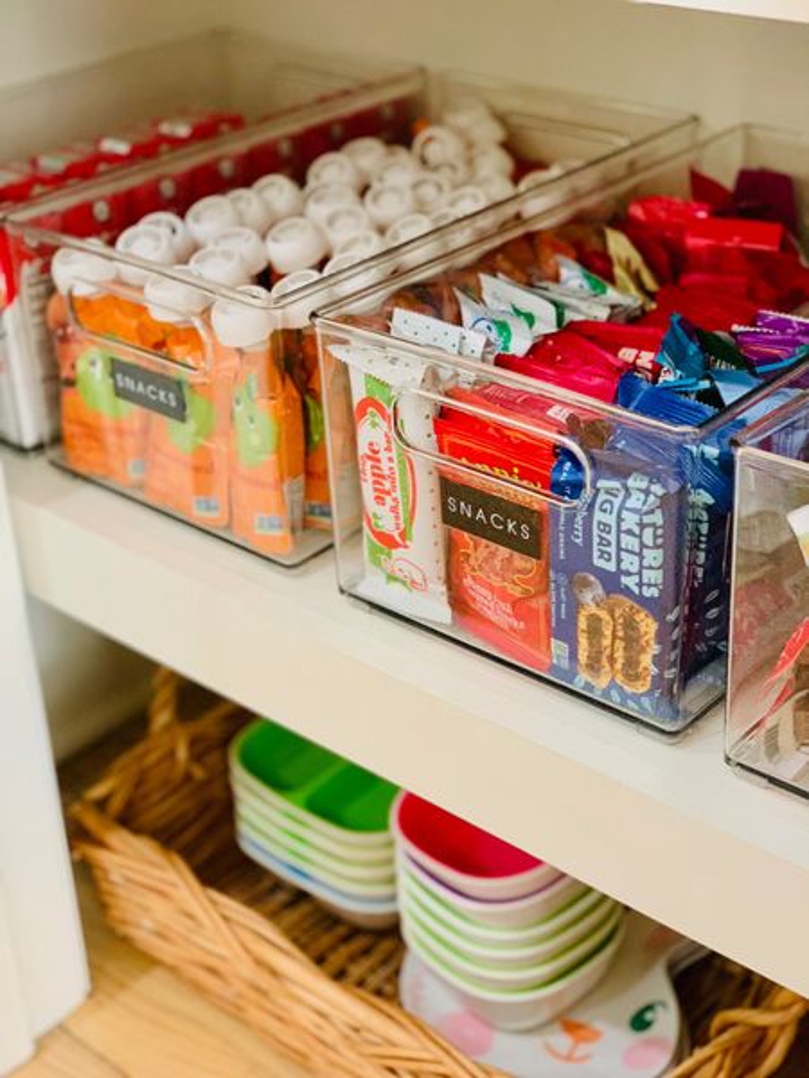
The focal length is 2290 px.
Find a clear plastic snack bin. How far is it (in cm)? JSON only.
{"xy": [252, 349], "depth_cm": 119.1}
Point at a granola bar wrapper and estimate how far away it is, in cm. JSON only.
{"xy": [622, 586], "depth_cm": 107.7}
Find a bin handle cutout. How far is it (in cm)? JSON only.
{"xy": [482, 471], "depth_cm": 110.6}
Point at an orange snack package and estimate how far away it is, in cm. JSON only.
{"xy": [261, 426], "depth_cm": 120.3}
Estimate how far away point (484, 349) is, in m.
1.130
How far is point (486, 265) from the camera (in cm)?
123.7
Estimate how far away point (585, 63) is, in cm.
136.9
